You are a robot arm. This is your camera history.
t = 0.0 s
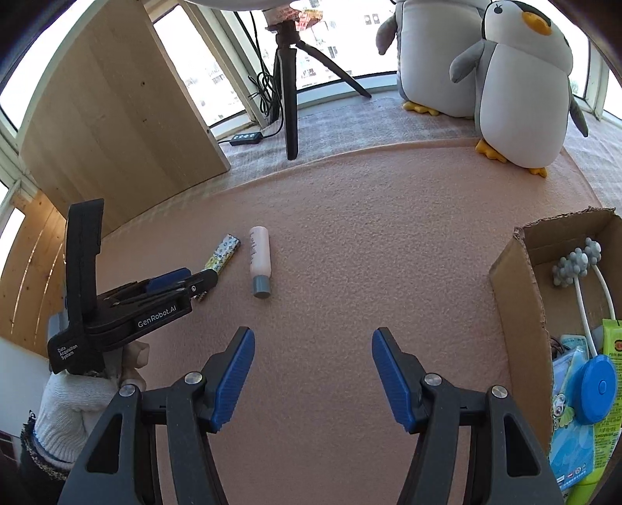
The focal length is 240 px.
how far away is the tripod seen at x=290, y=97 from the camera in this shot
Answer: 25.0 cm
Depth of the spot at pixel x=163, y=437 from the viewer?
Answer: 18.4 cm
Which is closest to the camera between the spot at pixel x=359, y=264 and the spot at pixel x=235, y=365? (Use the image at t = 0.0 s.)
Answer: the spot at pixel x=235, y=365
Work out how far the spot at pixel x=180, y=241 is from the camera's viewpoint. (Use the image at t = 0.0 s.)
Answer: 30.4 cm
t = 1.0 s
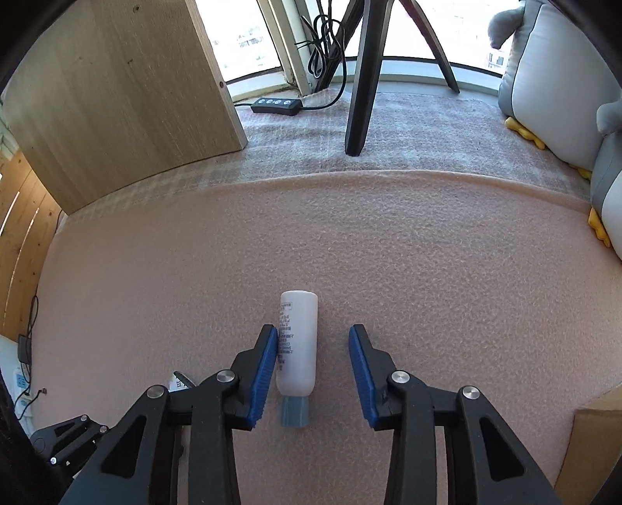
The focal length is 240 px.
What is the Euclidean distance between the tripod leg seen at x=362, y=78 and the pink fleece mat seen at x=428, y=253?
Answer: 13.9 cm
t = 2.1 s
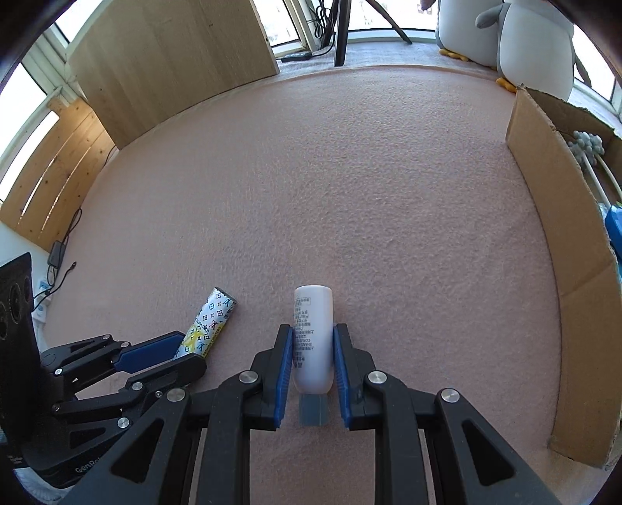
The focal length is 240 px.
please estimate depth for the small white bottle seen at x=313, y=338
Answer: 11.2 cm
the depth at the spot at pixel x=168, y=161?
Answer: 28.8 cm
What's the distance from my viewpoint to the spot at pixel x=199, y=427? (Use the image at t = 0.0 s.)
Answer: 5.3 cm
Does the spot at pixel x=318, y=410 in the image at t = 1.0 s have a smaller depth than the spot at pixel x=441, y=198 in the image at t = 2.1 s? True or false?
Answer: true
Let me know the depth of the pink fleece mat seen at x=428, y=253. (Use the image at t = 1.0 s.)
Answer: 13.4 cm
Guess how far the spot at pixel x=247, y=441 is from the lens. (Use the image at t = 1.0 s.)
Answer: 11.3 cm
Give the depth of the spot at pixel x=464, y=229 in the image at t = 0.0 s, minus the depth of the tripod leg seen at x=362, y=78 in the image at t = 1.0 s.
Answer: 4.9 cm
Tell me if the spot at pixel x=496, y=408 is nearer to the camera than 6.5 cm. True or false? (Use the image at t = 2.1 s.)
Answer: false
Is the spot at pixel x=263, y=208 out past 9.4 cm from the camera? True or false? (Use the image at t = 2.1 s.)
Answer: true
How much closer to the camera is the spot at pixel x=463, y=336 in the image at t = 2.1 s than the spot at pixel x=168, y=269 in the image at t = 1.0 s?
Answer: 6.7 cm
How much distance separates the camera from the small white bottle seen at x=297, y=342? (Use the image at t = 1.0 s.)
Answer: 11.5 cm
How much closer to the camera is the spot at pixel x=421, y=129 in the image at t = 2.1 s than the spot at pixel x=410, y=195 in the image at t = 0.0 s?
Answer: 4.6 cm
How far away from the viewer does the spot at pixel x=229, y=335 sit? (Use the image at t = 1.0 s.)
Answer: 14.2 cm
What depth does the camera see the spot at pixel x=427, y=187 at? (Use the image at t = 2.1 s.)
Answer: 15.0 cm
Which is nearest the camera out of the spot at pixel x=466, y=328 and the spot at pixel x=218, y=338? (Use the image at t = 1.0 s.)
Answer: the spot at pixel x=466, y=328
